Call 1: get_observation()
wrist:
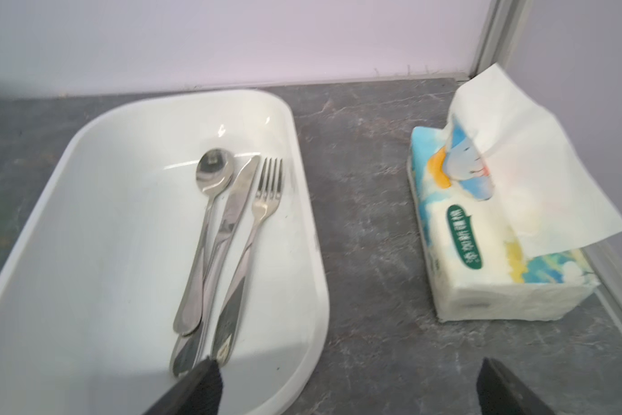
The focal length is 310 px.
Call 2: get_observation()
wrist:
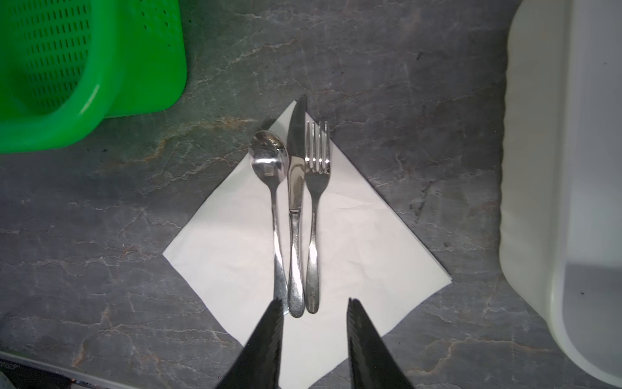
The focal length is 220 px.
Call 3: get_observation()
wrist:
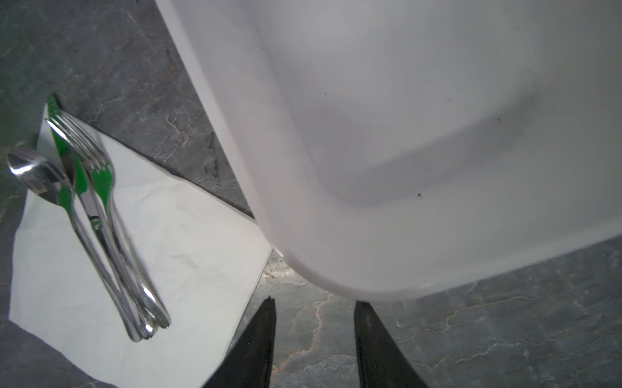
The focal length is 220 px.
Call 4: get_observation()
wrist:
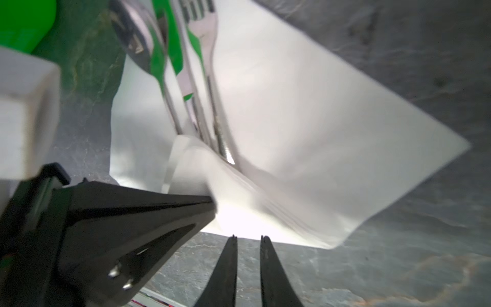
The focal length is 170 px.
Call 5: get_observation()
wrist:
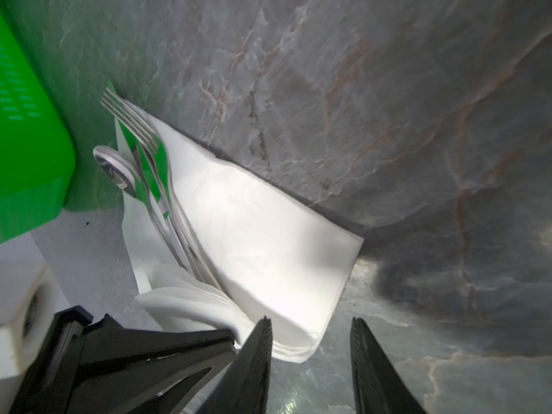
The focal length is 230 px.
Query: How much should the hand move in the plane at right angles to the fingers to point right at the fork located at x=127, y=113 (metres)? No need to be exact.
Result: left by 0.12 meters / up by 0.07 meters
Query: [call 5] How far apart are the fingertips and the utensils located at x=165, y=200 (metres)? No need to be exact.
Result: roughly 0.14 meters
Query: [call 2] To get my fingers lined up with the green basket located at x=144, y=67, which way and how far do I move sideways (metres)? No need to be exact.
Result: left by 0.11 meters
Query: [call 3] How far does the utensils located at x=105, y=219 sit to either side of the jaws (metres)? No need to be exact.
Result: left by 0.16 meters
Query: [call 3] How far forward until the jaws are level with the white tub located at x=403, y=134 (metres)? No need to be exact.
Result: roughly 0.07 meters
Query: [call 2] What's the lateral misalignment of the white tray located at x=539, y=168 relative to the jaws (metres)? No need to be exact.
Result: right by 0.13 meters
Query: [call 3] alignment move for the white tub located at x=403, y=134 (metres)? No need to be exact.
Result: right by 0.06 meters / up by 0.05 meters
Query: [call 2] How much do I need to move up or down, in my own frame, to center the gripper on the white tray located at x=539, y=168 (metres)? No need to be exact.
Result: up by 0.04 meters
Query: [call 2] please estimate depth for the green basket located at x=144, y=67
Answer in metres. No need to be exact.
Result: roughly 0.14 meters
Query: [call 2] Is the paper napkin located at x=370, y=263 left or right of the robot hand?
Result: right
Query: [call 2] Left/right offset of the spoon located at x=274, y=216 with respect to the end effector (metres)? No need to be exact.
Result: left by 0.03 meters
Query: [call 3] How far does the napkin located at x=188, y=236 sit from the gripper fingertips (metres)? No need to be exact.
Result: roughly 0.12 meters
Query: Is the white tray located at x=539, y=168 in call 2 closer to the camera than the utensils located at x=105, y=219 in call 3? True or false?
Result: true
